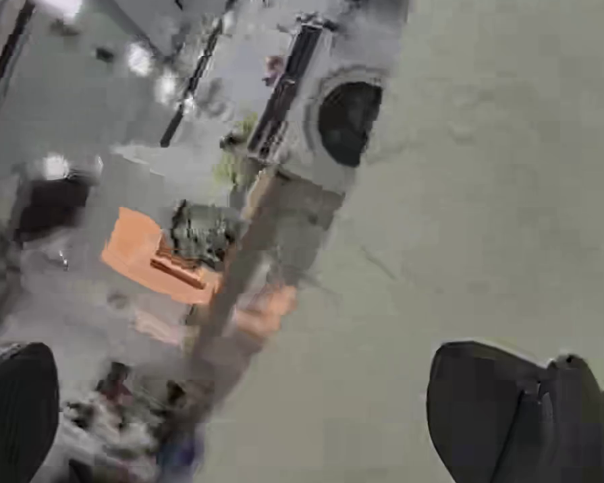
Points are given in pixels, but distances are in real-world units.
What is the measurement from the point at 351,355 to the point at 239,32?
26.475ft

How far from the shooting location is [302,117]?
4.618 ft

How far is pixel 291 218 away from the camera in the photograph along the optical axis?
1.517m

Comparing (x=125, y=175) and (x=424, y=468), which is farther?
(x=125, y=175)

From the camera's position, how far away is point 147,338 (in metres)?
5.762

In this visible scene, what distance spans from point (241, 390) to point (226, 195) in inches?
234.87

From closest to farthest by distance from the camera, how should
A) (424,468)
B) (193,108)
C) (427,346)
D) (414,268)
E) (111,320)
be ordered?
(424,468) → (427,346) → (414,268) → (111,320) → (193,108)

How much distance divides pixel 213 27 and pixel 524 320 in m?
8.352

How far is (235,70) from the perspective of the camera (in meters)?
7.346

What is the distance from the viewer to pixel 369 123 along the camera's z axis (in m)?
1.491

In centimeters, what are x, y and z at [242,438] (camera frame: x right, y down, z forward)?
(-10.6, 41.5, 73.8)

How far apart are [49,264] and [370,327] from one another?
6.775 m

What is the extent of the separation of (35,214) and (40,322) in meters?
2.035

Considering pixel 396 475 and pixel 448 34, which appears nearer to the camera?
pixel 396 475

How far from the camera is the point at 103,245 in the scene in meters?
6.169

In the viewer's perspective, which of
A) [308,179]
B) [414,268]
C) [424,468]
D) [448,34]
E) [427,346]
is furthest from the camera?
[308,179]

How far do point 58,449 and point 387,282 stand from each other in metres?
5.226

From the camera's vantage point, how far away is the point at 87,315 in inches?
220.03

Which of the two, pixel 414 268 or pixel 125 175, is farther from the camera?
pixel 125 175

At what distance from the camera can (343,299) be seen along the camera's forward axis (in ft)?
2.231

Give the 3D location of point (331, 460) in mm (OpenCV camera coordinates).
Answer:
(46, 275, 441)

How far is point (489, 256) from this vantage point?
37.1cm

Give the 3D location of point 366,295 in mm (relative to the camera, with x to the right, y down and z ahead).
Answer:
(101, 85, 602)
